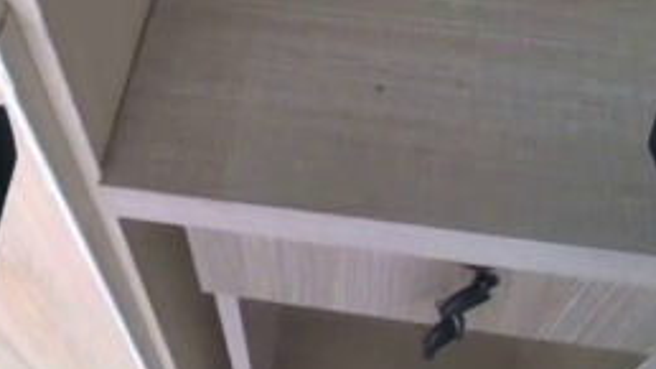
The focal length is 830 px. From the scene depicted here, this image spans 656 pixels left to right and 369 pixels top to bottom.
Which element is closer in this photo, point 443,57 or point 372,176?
point 372,176

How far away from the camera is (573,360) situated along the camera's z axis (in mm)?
729

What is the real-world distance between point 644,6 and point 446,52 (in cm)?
10.7

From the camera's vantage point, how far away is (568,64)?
0.41 m

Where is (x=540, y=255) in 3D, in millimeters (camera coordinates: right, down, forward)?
(90, 31, 367)

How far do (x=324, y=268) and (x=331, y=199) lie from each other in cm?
8.4

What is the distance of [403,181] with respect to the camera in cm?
36.9

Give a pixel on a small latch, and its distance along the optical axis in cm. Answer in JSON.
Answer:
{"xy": [461, 306], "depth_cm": 39.8}

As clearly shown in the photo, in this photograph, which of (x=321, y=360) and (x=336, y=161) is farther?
(x=321, y=360)

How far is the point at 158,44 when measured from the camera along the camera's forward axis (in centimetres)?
40.0

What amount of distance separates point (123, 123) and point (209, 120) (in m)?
0.04

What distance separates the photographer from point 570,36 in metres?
0.41

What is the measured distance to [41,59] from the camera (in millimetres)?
290

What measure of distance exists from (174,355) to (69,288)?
0.17 m

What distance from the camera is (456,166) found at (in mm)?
374

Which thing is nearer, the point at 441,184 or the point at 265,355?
the point at 441,184

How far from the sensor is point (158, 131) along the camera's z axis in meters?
0.38

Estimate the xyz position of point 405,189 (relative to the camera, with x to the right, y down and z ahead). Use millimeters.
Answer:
(33, 3, 367)
